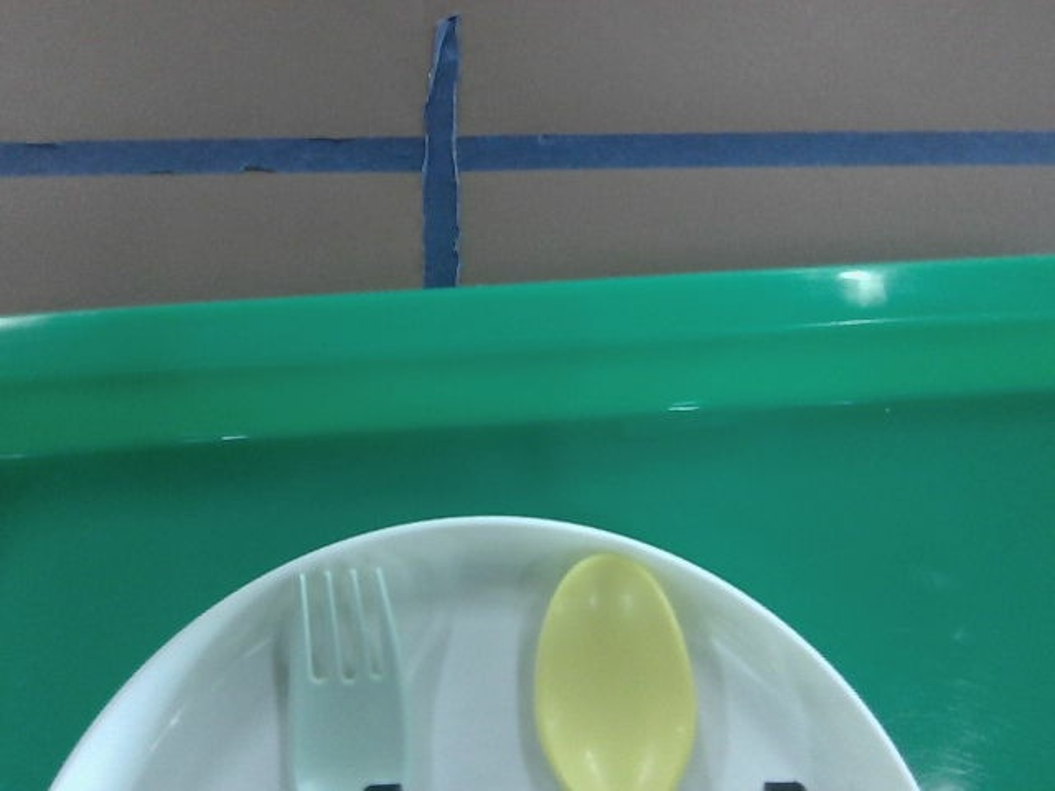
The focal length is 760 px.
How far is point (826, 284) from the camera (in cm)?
16.0
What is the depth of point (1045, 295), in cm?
16.2
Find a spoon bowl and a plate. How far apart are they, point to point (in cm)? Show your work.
Spoon bowl: pixel (614, 676), depth ≈ 15.6 cm
Plate: pixel (792, 711), depth ≈ 16.2 cm
Difference in the image plane ≈ 4.0 cm
Depth difference = 16.2 - 15.6 = 0.6 cm
Straight-line distance = √(difference in the image plane² + depth difference²) = √(4.0² + 0.6²) = 4.0 cm
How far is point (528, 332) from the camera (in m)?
0.157
